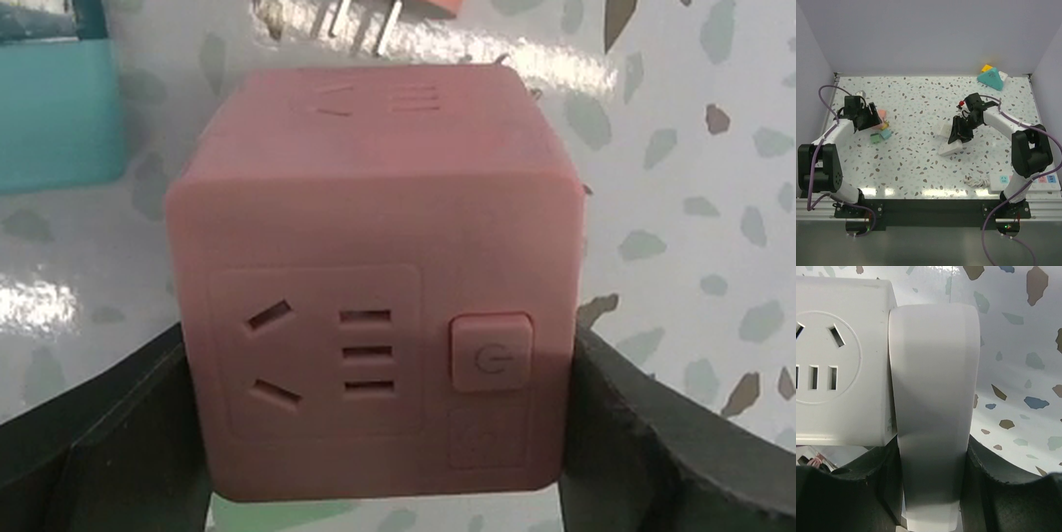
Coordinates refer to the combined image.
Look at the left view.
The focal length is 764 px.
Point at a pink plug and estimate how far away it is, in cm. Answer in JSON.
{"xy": [377, 292], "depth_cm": 10.6}
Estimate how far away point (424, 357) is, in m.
0.111
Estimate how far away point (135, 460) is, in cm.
9.7
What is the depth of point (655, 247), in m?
0.248
